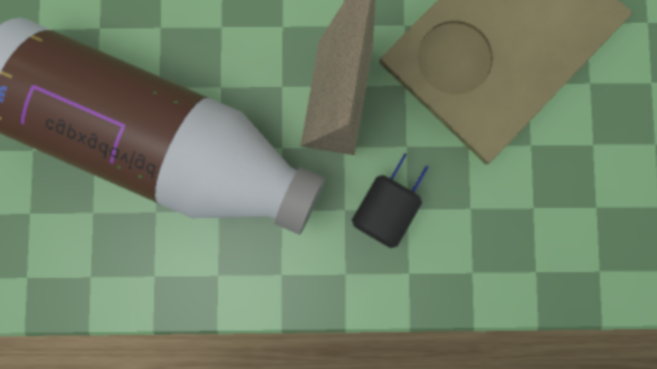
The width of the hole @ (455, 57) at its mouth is 0.04 meters.
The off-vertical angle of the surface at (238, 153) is 56°.
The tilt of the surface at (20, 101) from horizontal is 18°.
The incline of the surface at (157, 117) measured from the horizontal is 20°.
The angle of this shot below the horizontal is 87°.
